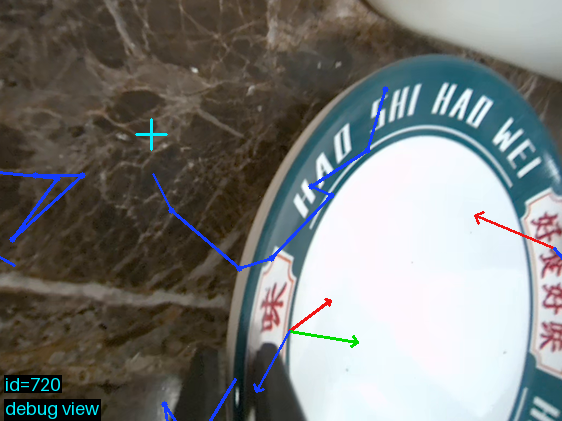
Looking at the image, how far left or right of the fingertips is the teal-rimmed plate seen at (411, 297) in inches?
Roughly 2.6 in to the right for the teal-rimmed plate seen at (411, 297).
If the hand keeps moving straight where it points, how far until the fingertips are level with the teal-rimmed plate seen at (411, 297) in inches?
The teal-rimmed plate seen at (411, 297): 1.5 in.
